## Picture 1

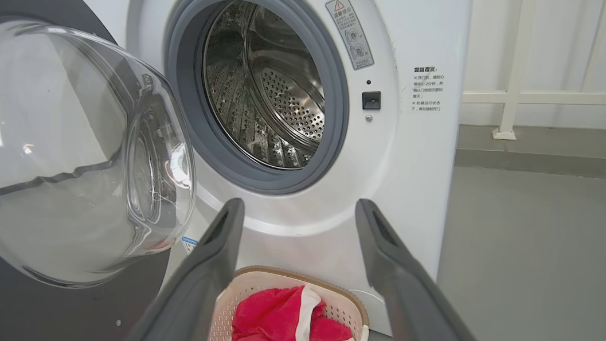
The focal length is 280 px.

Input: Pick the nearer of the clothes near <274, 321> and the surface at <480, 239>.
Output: The clothes near <274, 321>
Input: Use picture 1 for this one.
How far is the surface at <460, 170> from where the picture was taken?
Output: 112.7 cm
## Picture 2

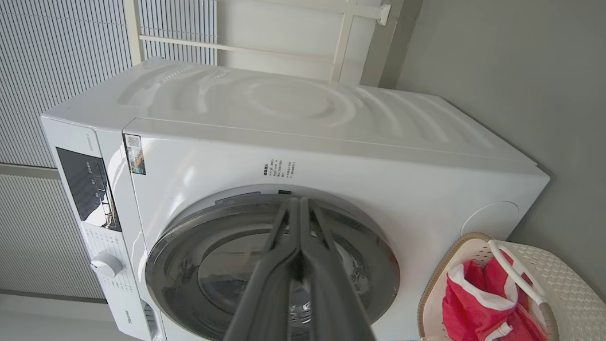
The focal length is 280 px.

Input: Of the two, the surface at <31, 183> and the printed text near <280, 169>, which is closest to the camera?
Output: The printed text near <280, 169>
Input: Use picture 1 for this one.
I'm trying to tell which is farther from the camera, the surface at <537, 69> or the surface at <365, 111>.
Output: The surface at <537, 69>
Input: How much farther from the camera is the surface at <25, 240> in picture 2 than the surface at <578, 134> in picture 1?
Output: 58.7 cm
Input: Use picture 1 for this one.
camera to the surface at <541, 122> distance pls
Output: 120.4 cm
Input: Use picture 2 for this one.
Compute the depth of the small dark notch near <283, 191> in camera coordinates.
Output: 45.7 cm
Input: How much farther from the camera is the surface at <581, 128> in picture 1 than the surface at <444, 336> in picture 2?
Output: 55.8 cm
